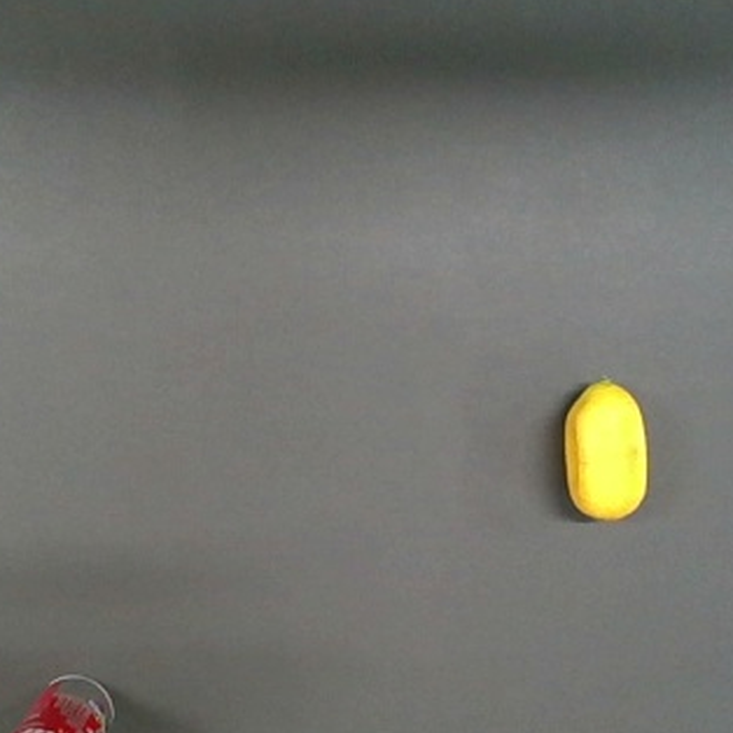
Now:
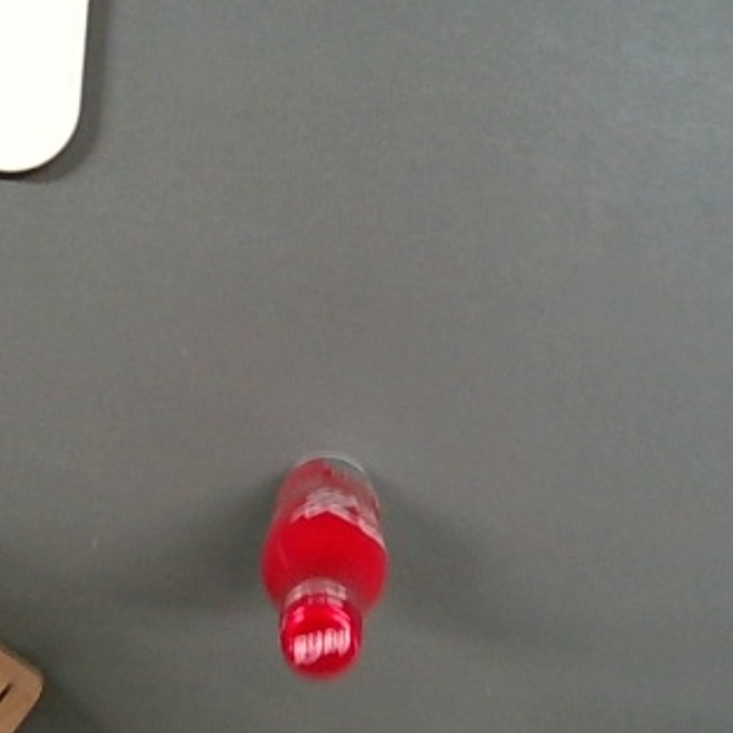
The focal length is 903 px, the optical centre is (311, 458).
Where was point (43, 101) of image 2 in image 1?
out of view
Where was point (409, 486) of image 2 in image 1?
[133, 691]
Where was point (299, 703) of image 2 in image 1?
out of view
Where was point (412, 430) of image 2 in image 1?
[127, 650]
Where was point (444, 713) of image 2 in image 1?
out of view
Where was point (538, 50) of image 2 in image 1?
[167, 370]
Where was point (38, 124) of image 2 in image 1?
out of view
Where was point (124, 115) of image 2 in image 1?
out of view
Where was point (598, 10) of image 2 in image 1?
[206, 337]
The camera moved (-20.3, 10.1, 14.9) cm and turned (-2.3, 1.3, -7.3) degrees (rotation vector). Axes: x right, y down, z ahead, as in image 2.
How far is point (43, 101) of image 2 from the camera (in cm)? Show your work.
Same point in image 1: out of view, so can't triangulate
Depth by eye ~ 42.5 cm
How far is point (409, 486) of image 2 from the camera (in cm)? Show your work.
Same point in image 1: (133, 691)
Lens distortion: small
With the camera's turn undone = (133, 691) rotated by (2.3, -1.3, 7.3) degrees = (88, 628)
Parallax in x = 88 - 409 = -321 px
Pixels from centre = 88 - 311 = -223 px
Depth = (focal length * move right - pixels from centre * move ahead) / parallax = (903 * (-20.3) - (-223) * 14.9) / (-321) = (-18330.9 - (-3322.7)) / (-321) = -15008.2 / (-321) = 46.8 cm
